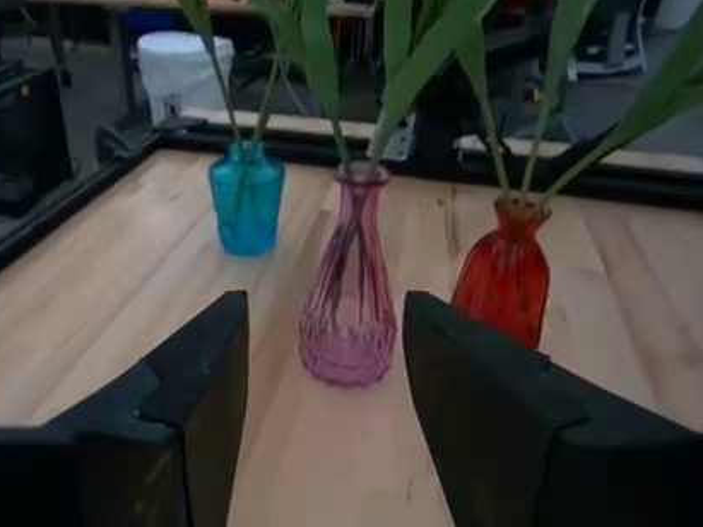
need width of the blue vase located at (x=247, y=173)
[millimeters] Digits only. 63
Could you estimate how far the blue vase located at (x=247, y=173) is from the camera in millimeters? Digits only. 496
How far are the red vase located at (x=502, y=293) and the pink vase located at (x=349, y=315) from each other in millimeters? Digits only. 107
